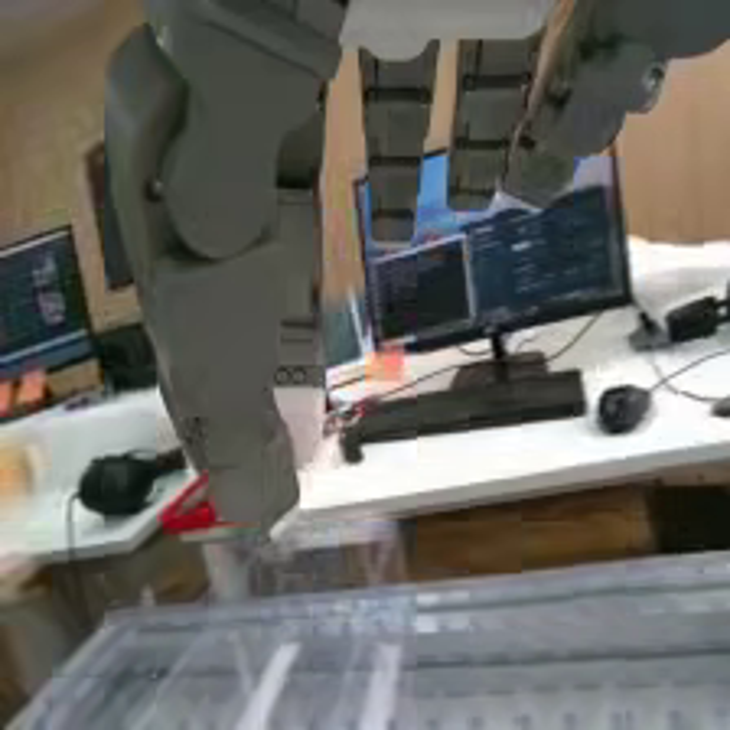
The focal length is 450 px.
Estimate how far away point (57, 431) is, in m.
1.128
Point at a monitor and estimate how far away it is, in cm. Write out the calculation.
Location: (506, 268)
Endpoints: (362, 259), (624, 230)
Apparent span = sqrt((624 - 362)^2 + (259 - 230)^2) = 264 px
Actual span ≈ 54.6 cm
Distance from the camera = focal length * actual span / apparent span = 450 * 54.6 / 264 = 93.1 cm
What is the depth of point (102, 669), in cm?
37.4
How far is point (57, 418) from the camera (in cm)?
112.6
